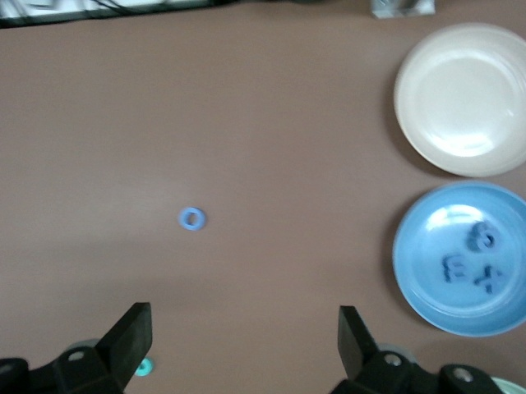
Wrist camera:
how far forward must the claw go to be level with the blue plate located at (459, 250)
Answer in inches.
9.9 in
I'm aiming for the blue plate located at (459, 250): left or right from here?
right
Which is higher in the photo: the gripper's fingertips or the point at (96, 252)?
the point at (96, 252)
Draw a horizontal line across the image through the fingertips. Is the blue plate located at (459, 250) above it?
yes
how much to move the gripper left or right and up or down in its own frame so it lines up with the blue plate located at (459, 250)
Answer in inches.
10.4 in to the right / 1.0 in down
